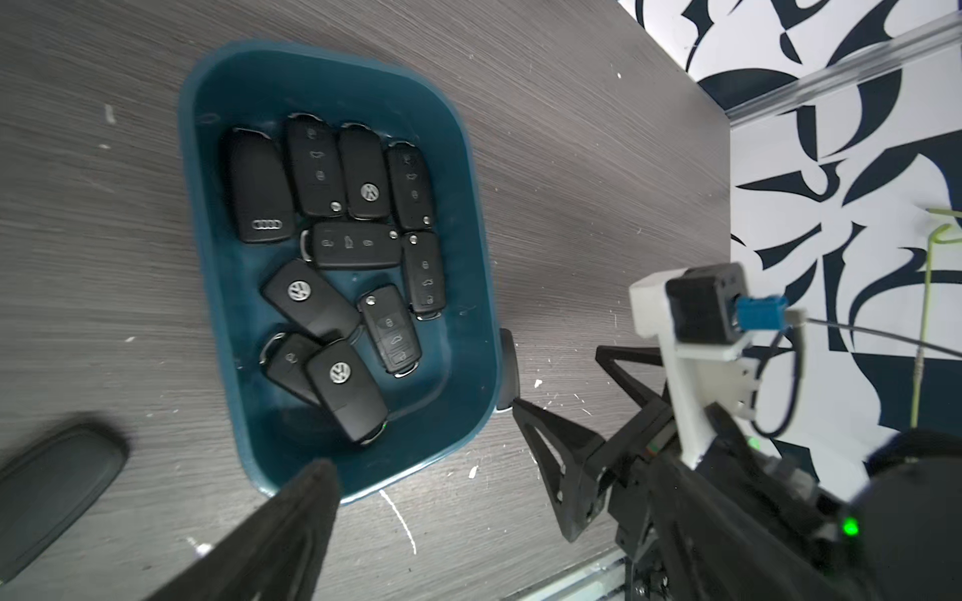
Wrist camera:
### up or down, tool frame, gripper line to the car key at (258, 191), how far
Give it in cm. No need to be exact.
up 5

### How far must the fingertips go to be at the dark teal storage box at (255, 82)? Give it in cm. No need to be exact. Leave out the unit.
23

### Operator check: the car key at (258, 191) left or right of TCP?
left

